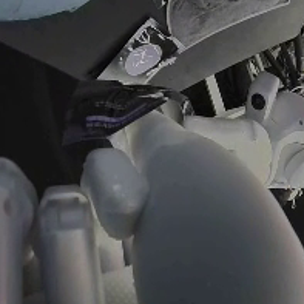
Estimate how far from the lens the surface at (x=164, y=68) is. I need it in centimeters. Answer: approximately 53.4 centimeters
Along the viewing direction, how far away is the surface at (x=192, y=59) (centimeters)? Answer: approximately 53.8 centimeters
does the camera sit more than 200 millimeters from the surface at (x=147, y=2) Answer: yep
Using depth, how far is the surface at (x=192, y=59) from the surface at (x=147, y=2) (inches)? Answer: approximately 9.8 inches
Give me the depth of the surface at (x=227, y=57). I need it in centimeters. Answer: approximately 57.6 centimeters
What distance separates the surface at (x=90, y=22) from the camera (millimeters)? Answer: approximately 312 millimeters
